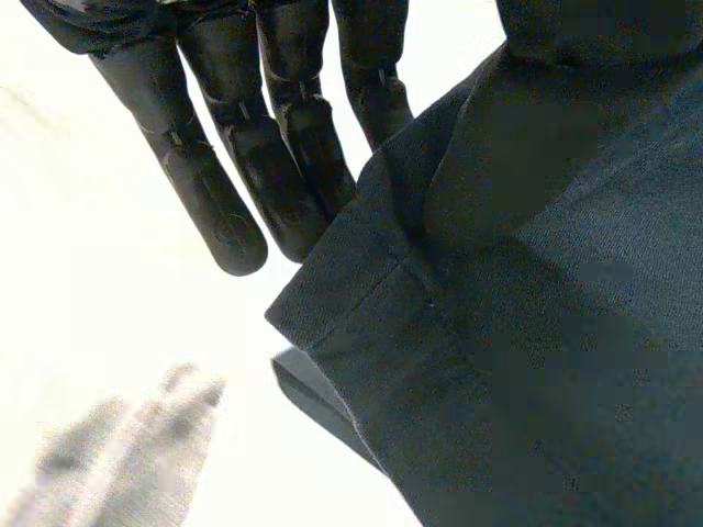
In this picture, how far from the camera is the spot at pixel (121, 174) in cm? Roughly is fine. Answer: 59
Tell me how far into the scene the spot at pixel (80, 199) sits, measured from the camera. Report lengths in cm. Roughly is fine. Answer: 56
How far is the spot at pixel (104, 489) from me, looking through this camera in cm? Roughly is fine. Answer: 30
How far does the spot at pixel (89, 314) lie from the point of view of this shot in cm? Roughly is fine. Answer: 57
Can you tell how far the spot at pixel (97, 276) is from the camera in cm? Roughly is fine. Answer: 57
What's the camera depth reading for the spot at pixel (157, 331) in cm? Roughly is fine. Answer: 61
